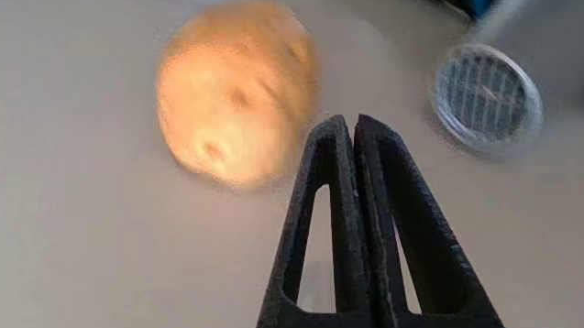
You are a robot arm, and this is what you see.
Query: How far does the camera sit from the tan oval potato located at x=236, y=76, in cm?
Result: 21.0 centimetres
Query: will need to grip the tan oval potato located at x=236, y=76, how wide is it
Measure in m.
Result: 0.062 metres
